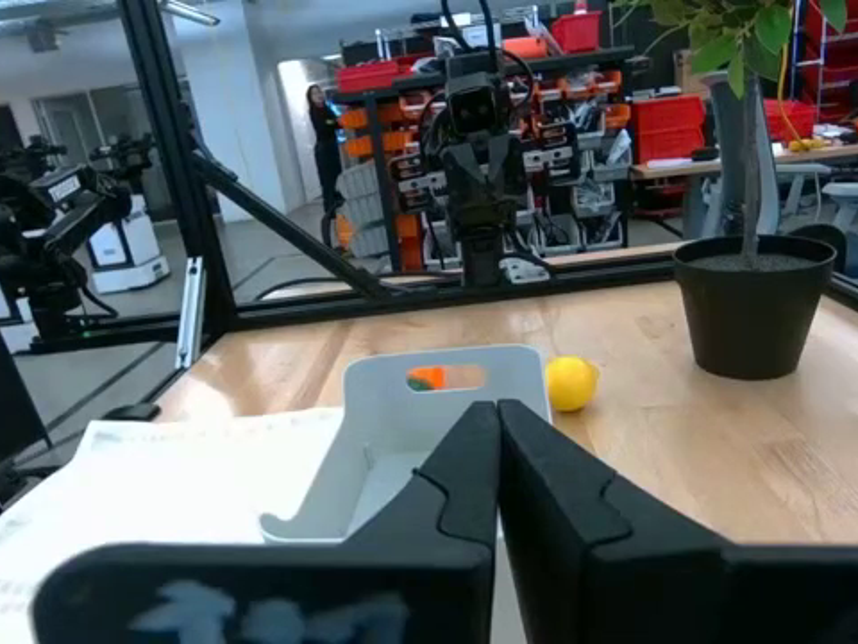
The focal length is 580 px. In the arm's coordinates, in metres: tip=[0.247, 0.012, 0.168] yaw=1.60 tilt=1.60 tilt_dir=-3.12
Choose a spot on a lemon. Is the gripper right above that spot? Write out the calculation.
Lemon: at (571, 374)
Where the gripper would land: below the image
Error right in the image ~ 0.074 m
Error up in the image ~ 0.318 m
Image right, in the arm's axes = (cos(yaw), sin(yaw)) = (cos(1.60), sin(1.60)) = (-0.029, 1.000)
Image up, in the arm's axes = (-sin(yaw), cos(yaw)) = (-1.000, -0.029)
Move = error right * image right + error up * image up = 0.074 * (-0.029, 1.000) + 0.318 * (-1.000, -0.029) = (-0.320, 0.065) m
Goal = tip + move = (0.247, 0.012) + (-0.320, 0.065) = (-0.073, 0.077) m
Length of the move = sqrt((-0.320)**2 + 0.065**2) = 0.327 m
Lined up (within 0.02 m)? 0.327 >= 0.02, so no
